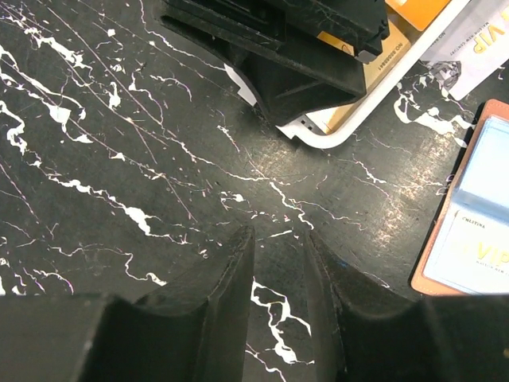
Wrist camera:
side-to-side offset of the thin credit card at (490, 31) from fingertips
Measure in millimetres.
167 right

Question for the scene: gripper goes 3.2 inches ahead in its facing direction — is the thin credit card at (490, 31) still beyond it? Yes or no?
yes

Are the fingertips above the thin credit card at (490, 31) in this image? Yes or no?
no

